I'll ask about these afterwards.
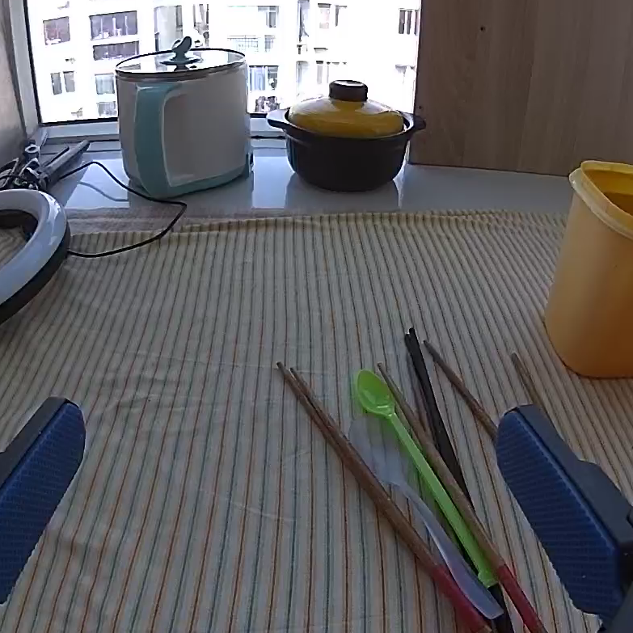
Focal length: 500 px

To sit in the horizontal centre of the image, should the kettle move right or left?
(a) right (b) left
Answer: a
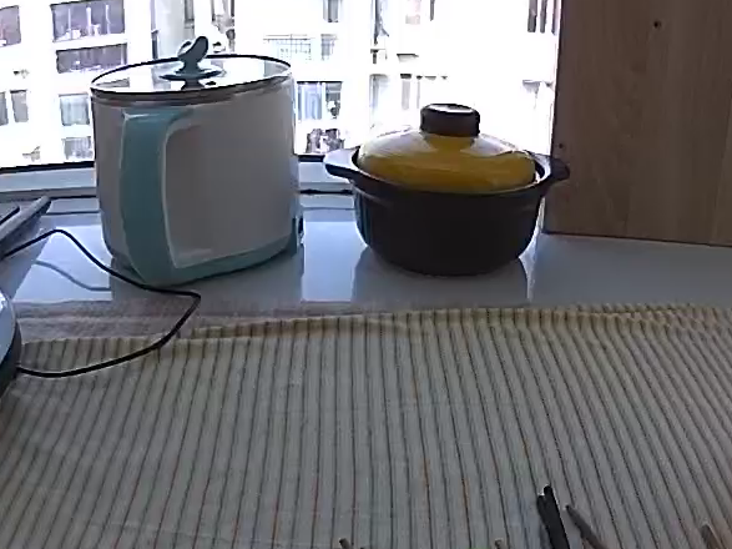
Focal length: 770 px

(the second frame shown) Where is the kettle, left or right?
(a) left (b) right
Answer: a
